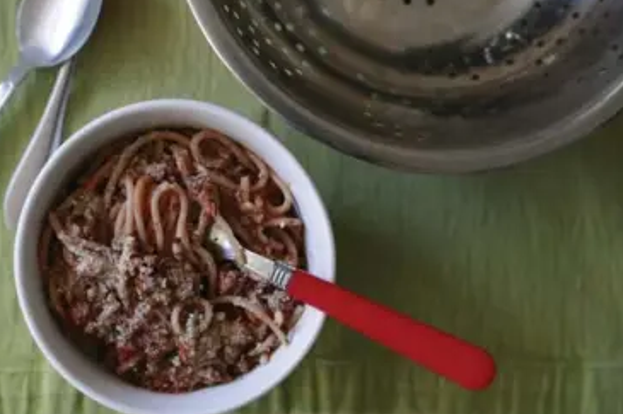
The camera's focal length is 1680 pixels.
[request] In three-dimensional space, how far apart are the white bowl near <96, 372> and the red-handled fork near <366, 314>? Report lengths in cm.
[reply] 13.2
